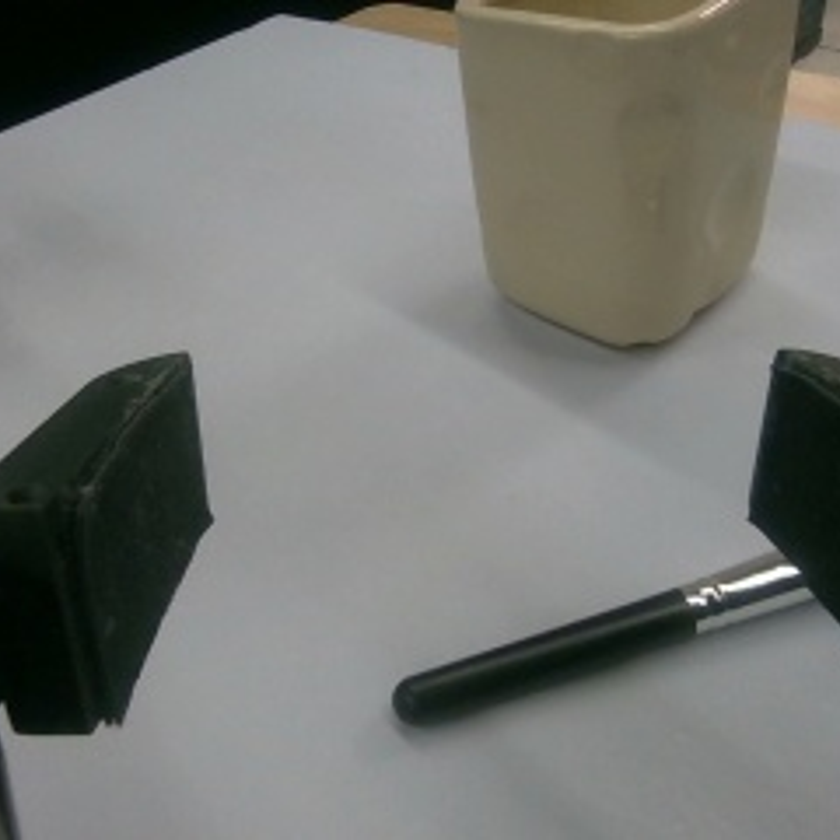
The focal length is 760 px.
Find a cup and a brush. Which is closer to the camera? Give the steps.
Cup: pixel (628, 159), depth ≈ 21.4 cm
Brush: pixel (596, 642), depth ≈ 18.0 cm
Comparison: 18.0 < 21.4
Closer to the camera: brush
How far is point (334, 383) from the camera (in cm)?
27.9
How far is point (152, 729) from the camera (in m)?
0.19
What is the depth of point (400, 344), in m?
0.29
